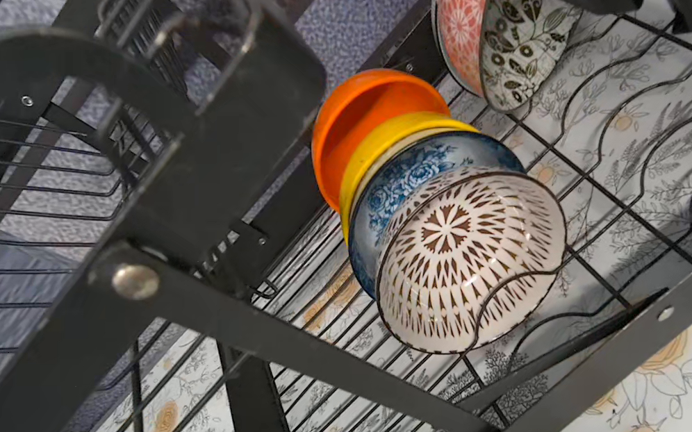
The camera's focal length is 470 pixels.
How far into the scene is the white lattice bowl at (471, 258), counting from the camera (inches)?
11.7

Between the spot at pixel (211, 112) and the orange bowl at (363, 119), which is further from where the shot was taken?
orange bowl at (363, 119)

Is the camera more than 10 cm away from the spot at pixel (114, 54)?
no

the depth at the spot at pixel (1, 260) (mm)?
492

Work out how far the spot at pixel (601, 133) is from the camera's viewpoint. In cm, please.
30.7

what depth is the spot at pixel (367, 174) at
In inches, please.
10.5

